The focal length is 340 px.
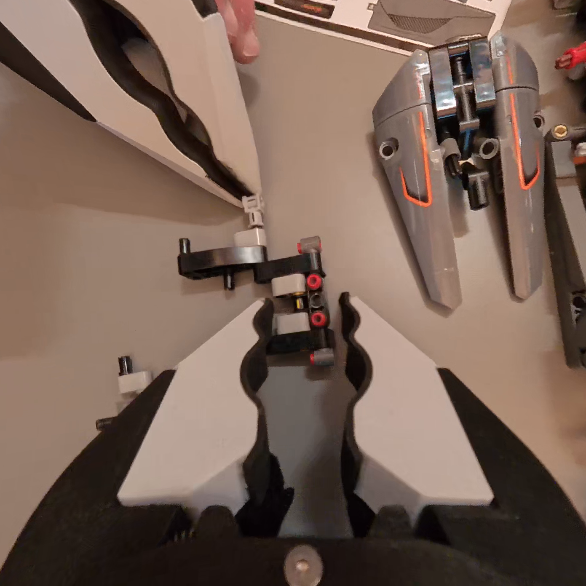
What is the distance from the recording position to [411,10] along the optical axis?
183 millimetres

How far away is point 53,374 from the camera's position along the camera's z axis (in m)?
0.168

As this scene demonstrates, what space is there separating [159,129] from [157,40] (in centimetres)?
2.7

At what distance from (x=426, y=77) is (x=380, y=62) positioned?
0.129 feet

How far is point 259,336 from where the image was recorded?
0.105 m

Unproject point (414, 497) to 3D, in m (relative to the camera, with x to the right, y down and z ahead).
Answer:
(0.023, 0.038, 0.058)

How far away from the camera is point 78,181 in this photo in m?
0.190

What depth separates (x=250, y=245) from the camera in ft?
0.514

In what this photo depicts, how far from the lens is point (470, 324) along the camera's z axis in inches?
5.71

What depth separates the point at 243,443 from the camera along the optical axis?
69mm

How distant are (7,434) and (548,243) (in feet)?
0.876

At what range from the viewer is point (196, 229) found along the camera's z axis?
6.88 inches

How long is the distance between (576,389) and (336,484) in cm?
10.8

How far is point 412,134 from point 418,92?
0.053 ft

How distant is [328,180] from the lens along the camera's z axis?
0.170 metres

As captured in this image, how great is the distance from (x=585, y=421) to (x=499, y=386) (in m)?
0.036

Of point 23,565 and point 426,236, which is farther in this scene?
point 426,236

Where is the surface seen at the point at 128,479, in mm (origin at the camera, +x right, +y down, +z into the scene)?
(-31, 36, 63)

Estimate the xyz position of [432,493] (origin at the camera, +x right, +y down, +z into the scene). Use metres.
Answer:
(0.026, 0.038, 0.058)

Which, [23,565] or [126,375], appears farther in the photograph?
[126,375]
